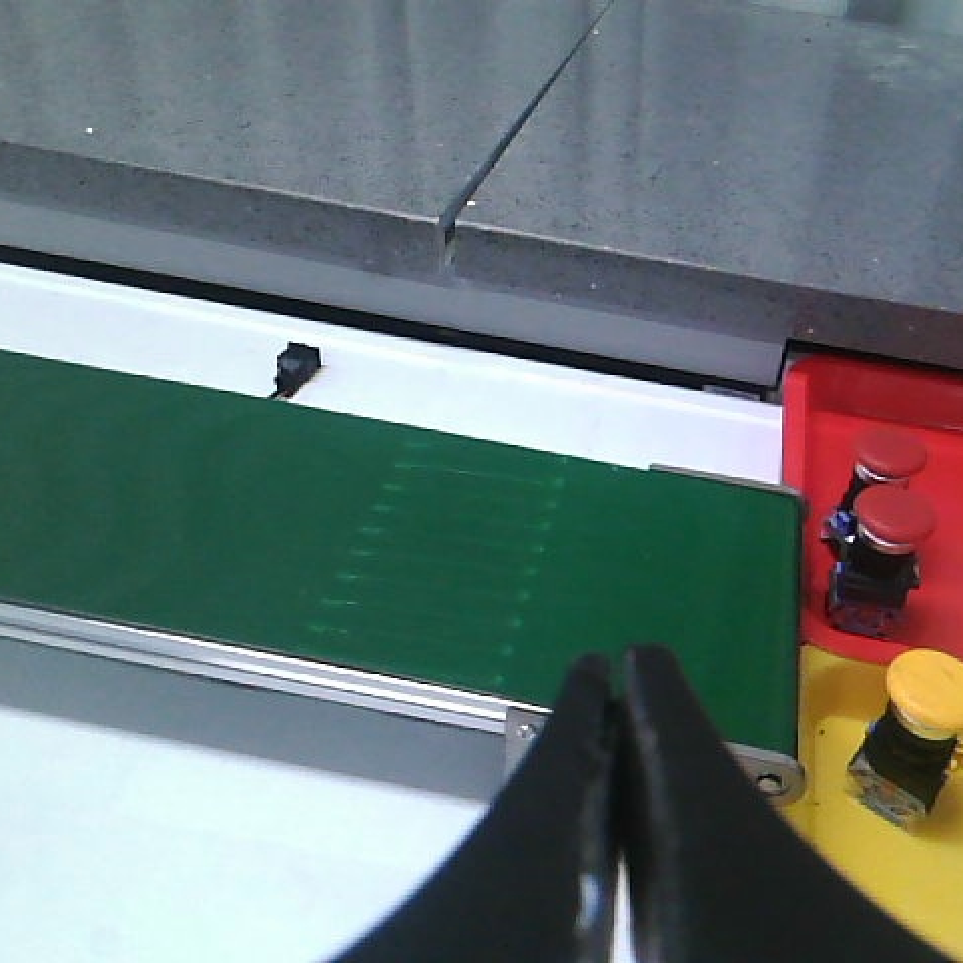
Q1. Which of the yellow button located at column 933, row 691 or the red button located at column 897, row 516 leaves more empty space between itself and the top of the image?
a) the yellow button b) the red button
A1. a

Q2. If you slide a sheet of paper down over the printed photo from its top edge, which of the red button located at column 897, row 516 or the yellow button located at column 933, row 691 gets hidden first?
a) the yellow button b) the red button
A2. b

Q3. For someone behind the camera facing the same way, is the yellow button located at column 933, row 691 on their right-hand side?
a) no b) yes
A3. b

